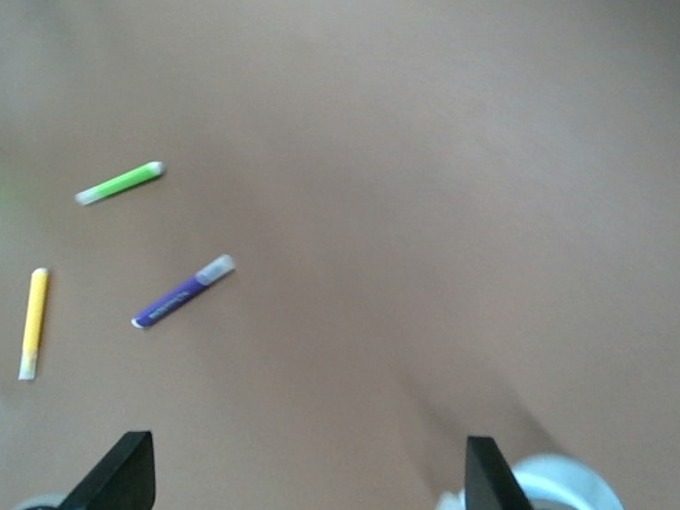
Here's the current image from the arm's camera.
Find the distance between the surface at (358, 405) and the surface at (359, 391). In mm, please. 10 mm
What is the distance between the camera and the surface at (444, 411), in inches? 14.8 in
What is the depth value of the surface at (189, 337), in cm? 51.5 cm
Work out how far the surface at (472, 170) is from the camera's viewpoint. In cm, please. 40.1 cm
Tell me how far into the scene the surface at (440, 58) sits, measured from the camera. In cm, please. 43.3 cm
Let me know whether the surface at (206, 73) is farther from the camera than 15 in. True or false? true
